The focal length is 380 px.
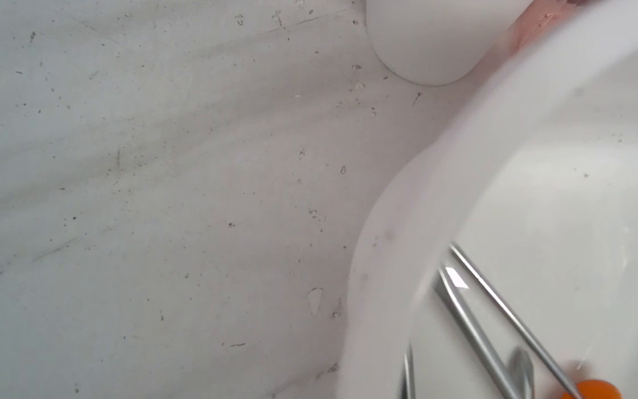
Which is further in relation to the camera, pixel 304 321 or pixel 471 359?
pixel 304 321

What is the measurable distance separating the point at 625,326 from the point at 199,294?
0.534 feet

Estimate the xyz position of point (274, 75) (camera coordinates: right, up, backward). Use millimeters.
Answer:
(-21, 59, -213)

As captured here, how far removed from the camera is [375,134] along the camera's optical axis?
203 mm

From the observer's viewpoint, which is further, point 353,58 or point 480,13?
point 353,58

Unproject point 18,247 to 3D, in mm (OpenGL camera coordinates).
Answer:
(-126, -21, -180)

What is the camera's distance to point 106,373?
0.16m

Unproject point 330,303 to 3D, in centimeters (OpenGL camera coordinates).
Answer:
(0.6, -4.5, -17.2)

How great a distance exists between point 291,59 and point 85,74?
100 millimetres

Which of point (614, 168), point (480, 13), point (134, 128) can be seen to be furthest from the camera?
point (134, 128)

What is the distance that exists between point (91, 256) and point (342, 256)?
0.11 meters

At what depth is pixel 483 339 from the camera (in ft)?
0.34

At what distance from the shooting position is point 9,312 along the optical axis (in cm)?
17.0

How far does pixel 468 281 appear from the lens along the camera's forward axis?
10.6 cm

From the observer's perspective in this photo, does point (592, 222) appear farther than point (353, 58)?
No

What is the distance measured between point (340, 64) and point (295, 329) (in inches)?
5.25

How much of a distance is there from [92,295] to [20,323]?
0.092ft

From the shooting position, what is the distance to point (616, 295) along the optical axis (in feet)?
0.34

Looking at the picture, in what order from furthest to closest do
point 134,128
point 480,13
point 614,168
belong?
point 134,128
point 480,13
point 614,168

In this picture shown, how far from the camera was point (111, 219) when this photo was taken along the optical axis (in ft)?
0.61

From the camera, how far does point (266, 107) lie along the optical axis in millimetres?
206

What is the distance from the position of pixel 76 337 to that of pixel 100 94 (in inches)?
4.23

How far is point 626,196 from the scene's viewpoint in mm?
103
